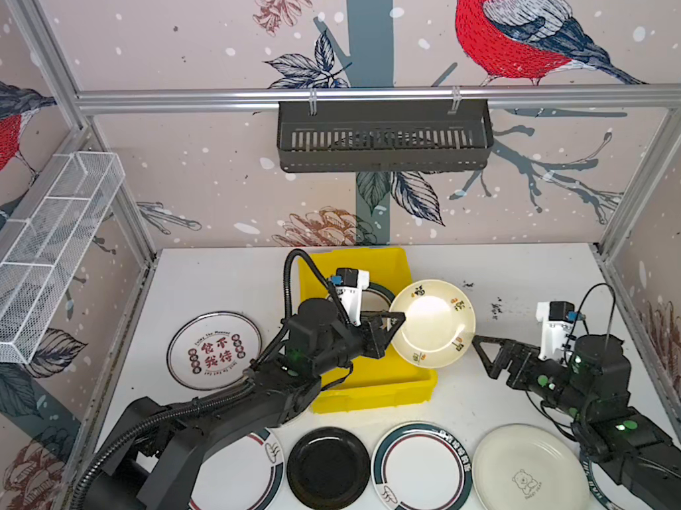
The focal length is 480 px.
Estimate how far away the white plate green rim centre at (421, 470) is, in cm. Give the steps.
Actual size ≈ 17.6 cm
Opposite edges: (376, 448), (466, 493)
Size in the image = sqrt((466 - 376)^2 + (493 - 448)^2) = 101 px
Depth = focal length * actual size / size in the image = 480 * 17.6 / 101 = 83.6 cm
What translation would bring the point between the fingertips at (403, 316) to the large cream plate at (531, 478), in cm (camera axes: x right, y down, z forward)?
23.2, 29.2, 3.0
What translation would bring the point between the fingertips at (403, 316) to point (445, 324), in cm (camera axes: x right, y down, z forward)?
7.4, 1.5, 0.1
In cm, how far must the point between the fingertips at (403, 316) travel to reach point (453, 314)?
8.9
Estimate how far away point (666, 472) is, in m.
0.533
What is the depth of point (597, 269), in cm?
121.5
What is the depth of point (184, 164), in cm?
111.0
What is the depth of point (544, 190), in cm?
117.6
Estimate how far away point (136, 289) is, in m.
1.239
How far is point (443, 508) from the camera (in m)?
0.823
